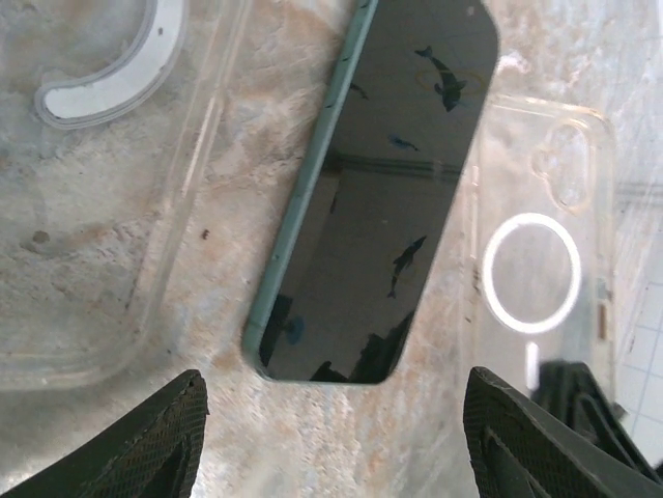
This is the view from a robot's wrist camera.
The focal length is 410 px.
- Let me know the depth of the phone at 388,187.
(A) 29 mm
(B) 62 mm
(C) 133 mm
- C
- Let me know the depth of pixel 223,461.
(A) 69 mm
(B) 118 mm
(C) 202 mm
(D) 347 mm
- B
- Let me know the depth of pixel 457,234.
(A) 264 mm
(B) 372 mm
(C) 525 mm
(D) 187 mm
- D
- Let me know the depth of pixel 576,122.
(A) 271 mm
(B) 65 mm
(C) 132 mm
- A
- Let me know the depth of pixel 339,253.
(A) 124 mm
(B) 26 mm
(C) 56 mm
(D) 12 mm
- A
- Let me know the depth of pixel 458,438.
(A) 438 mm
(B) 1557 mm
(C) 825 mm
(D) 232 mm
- D
